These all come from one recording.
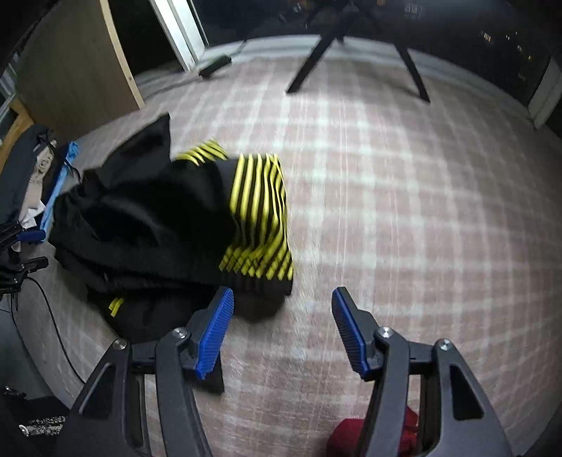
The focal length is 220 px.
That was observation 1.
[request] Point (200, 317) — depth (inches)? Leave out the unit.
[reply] 3.5
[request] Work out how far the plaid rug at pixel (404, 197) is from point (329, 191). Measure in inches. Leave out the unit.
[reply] 3.0
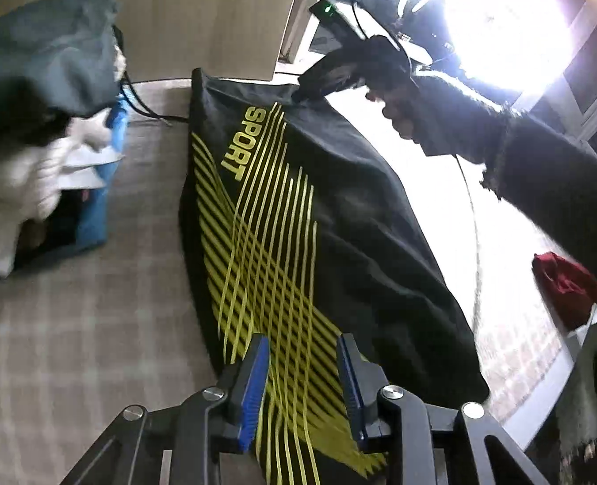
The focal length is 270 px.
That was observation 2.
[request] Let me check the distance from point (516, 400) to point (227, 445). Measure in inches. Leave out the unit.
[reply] 13.6
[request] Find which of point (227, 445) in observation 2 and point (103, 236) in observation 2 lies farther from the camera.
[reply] point (103, 236) in observation 2
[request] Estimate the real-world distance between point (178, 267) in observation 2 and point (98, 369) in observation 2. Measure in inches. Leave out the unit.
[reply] 3.9
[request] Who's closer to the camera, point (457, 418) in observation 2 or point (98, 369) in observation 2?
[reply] point (457, 418) in observation 2
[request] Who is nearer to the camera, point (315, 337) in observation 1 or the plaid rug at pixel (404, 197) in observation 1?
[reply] point (315, 337) in observation 1
